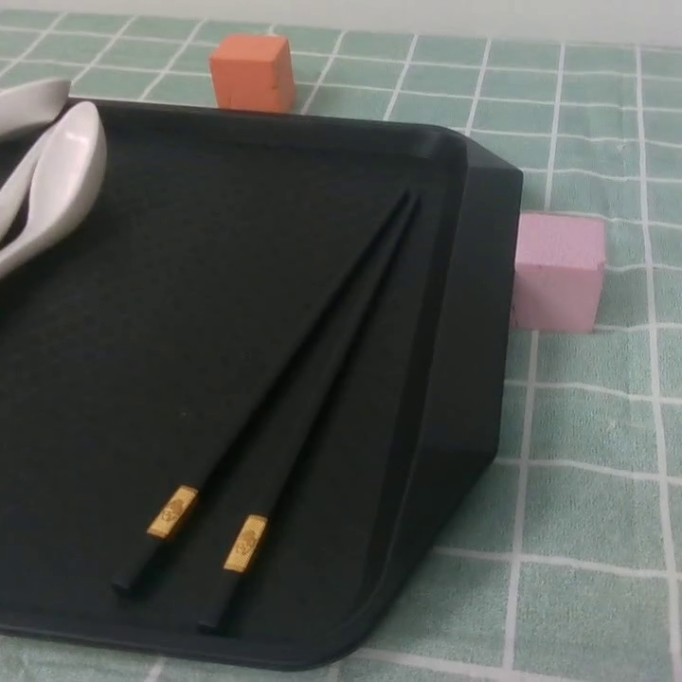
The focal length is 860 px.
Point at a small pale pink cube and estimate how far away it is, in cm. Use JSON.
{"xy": [557, 270], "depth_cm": 31.3}
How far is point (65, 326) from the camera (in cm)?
33.1
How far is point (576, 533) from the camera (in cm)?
26.3
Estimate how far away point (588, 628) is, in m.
0.24
